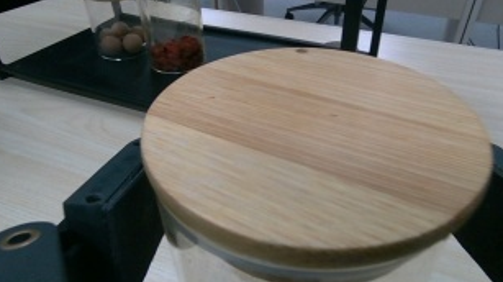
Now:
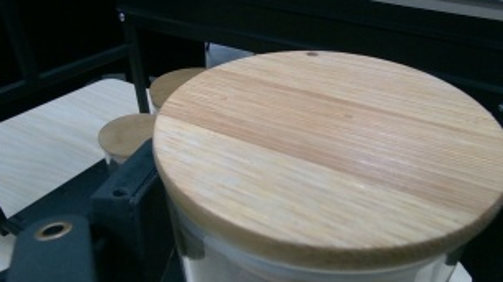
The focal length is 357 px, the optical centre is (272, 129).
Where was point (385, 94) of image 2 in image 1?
moved
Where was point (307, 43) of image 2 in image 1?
out of view
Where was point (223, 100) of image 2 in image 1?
moved
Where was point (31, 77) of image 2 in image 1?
out of view
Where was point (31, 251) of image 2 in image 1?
on the gripper
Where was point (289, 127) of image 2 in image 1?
moved
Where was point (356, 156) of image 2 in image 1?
moved
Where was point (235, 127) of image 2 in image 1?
moved
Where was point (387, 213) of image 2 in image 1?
on the gripper
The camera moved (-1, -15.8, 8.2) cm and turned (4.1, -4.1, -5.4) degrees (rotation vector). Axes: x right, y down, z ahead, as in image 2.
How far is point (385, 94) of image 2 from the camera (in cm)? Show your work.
Match in image 1: it moved, so can't triangulate
Depth by eye ≈ 8.2 cm
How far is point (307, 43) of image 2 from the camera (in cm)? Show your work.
Match in image 1: out of view, so can't triangulate
Depth by eye ≈ 31.6 cm
